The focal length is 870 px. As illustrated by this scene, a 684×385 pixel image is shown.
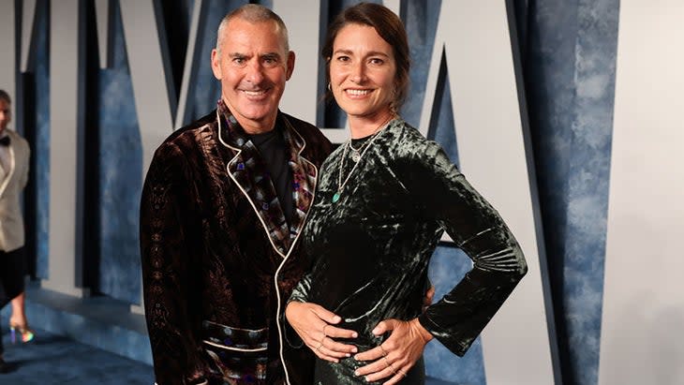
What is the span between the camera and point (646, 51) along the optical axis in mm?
3332

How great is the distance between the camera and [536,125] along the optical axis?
12.4 feet

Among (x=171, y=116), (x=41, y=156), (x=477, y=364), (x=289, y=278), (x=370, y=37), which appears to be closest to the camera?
(x=370, y=37)

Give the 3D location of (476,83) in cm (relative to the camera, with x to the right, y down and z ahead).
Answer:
(58, -47, 377)

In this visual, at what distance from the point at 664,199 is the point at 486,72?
0.91m

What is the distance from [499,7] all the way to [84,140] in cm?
314

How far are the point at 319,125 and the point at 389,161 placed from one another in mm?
2947

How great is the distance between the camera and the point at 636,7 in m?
3.35

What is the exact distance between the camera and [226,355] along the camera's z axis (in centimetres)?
187

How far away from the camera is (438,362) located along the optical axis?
4.16 meters

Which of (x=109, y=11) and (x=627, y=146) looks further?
(x=109, y=11)

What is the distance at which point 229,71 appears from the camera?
189 cm

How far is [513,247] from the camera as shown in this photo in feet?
4.71

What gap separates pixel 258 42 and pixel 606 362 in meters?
2.31

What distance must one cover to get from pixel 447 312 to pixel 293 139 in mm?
680

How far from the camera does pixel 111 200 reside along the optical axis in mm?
5758

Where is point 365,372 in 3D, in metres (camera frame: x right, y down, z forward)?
(0.04, 0.31, 1.51)

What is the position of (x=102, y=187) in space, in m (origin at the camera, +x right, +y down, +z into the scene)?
(-1.61, -0.03, 5.82)

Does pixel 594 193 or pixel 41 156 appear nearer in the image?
pixel 594 193

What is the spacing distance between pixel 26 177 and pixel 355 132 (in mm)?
3899

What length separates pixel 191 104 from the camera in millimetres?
5023

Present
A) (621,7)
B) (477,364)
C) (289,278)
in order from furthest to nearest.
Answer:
(477,364)
(621,7)
(289,278)

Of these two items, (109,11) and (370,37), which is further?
(109,11)
